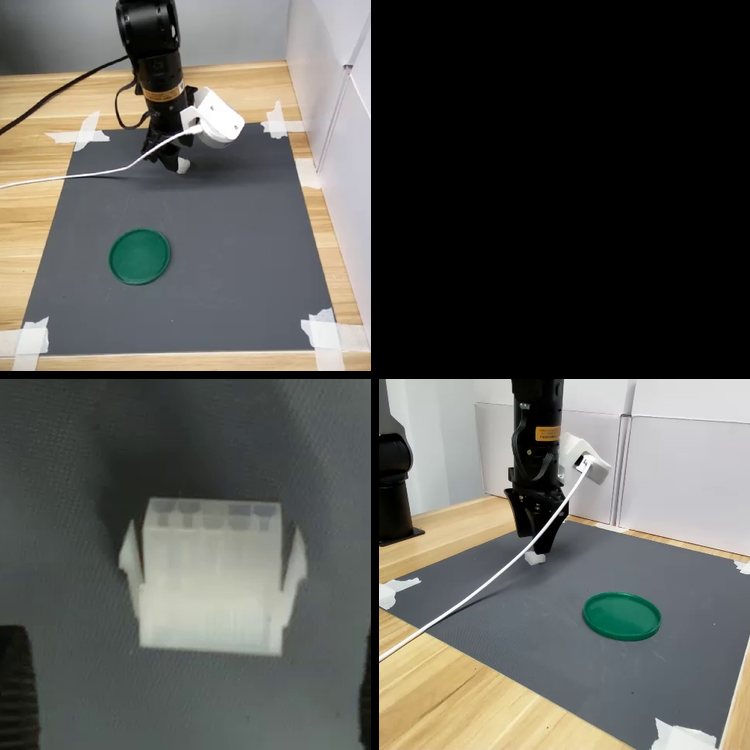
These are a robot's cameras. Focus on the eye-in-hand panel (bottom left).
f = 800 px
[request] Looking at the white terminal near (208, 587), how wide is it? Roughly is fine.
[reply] Around 30 mm.
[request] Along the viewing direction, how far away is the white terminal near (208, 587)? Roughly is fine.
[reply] Around 133 mm.
